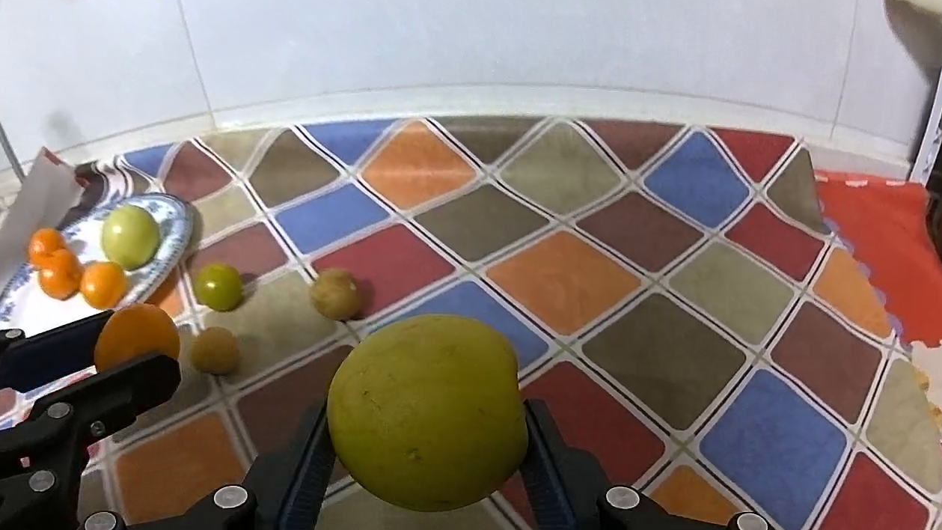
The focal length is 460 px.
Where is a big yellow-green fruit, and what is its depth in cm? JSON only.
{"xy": [425, 406], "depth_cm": 8.5}
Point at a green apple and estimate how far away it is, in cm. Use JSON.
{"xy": [129, 237], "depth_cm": 28.6}
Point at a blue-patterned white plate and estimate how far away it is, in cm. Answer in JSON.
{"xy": [38, 311], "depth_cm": 27.9}
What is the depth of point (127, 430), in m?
0.199
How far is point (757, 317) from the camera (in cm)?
21.2
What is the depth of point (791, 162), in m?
0.276
